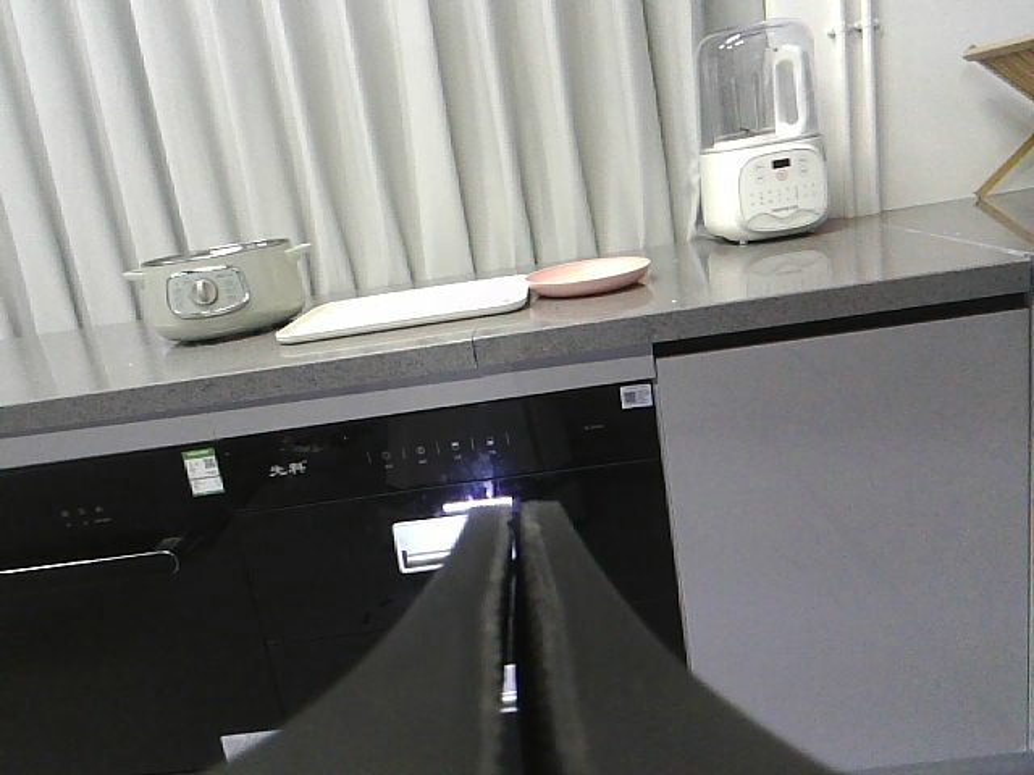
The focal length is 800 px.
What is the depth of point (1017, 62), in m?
1.380
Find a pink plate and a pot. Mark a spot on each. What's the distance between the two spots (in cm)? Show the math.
Pink plate: pixel (598, 281), depth ≈ 115.4 cm
Pot: pixel (243, 286), depth ≈ 125.8 cm
Gap in the image plane ≈ 54.7 cm
Depth gap = 125.8 − 115.4 = 10.4 cm
Straight-line distance = √(gap in the image plane² + depth gap²) = √(54.7² + 10.4²) = 55.7 cm
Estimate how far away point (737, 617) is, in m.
1.124
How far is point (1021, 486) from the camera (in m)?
1.056
